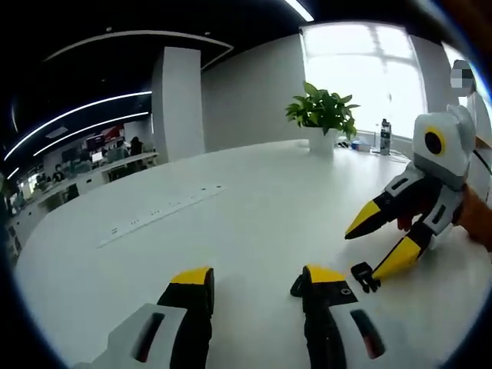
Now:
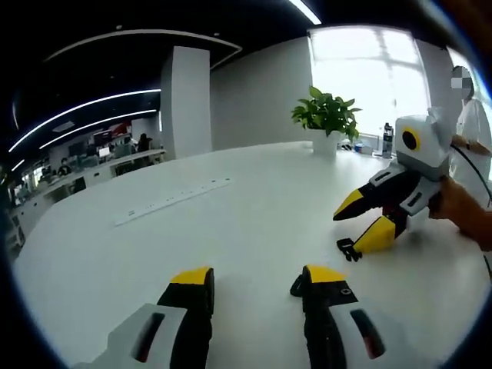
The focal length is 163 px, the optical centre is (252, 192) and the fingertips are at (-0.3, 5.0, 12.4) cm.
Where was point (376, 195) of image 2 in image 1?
[393, 207]
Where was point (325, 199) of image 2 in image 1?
[322, 199]
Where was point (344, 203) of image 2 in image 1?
[358, 218]
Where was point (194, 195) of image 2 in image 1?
[191, 203]
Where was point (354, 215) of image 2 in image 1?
[368, 232]
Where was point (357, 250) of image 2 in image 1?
[375, 279]
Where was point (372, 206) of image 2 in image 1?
[388, 220]
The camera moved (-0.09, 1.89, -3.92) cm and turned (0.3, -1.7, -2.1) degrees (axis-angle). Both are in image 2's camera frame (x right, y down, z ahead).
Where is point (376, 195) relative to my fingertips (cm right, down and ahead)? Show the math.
In image 1: (393, 207)
Lens distortion: too large to triangulate
Depth ≈ 16.4 cm
Right of the camera ≈ 15.9 cm
Down from the camera ≈ 0.4 cm
Offset = (right, down, depth) - fingertips = (15.9, 0.4, 16.4) - (-0.3, 5.0, 12.4) = (16.2, -4.6, 4.0) cm
If I closed now, would that point be between the fingertips? no
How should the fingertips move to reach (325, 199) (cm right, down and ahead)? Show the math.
In image 1: (322, 199)
Lens distortion: too large to triangulate
Depth ≈ 26.8 cm
Right of the camera ≈ 13.0 cm
Down from the camera ≈ 1.3 cm
Offset = (right, down, depth) - fingertips = (13.0, 1.3, 26.8) - (-0.3, 5.0, 12.4) = (13.3, -3.7, 14.4) cm
If I closed now, would that point be between the fingertips? no
